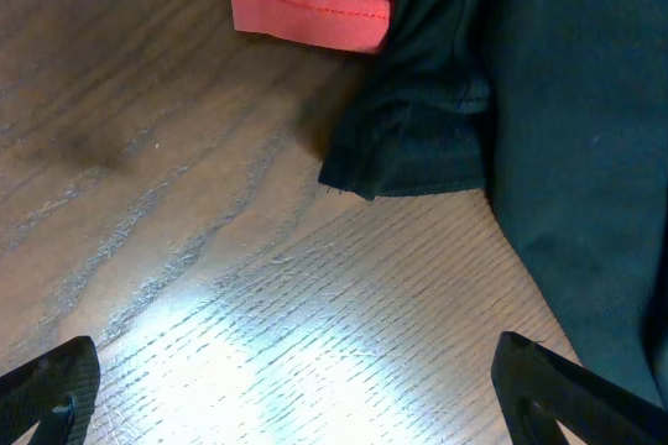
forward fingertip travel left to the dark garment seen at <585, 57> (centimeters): 8.4
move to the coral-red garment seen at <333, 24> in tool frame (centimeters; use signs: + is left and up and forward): -1.4, +7.6, +8.5
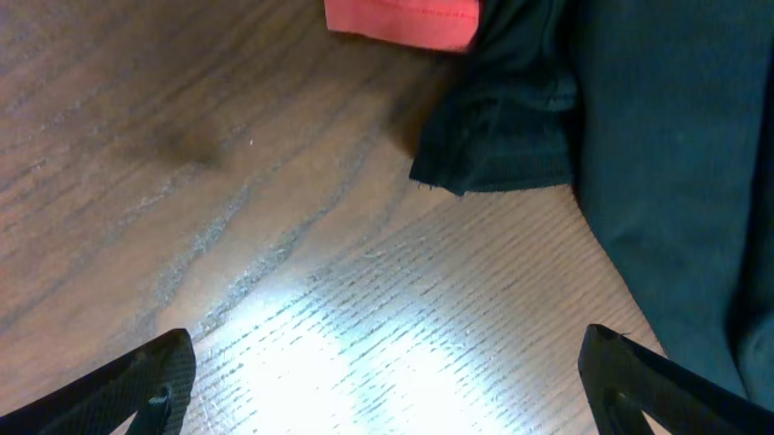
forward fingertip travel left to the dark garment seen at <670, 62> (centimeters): 8.4
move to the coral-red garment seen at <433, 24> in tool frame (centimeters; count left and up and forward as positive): -1.8, +7.5, +8.4
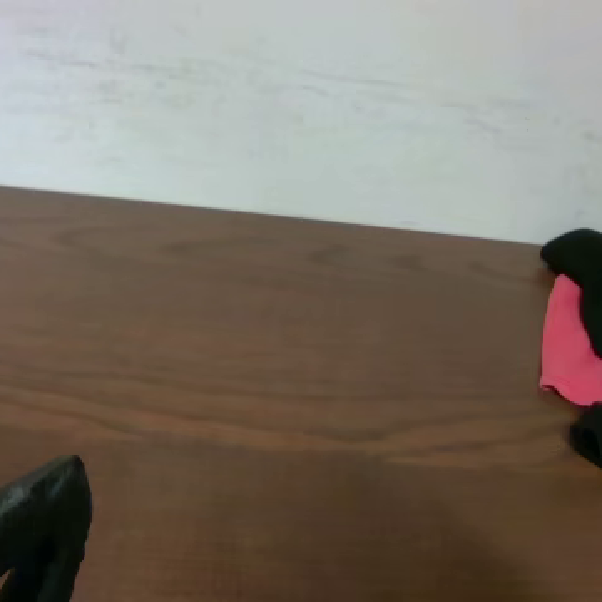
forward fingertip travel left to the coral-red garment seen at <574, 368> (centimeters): 28.2
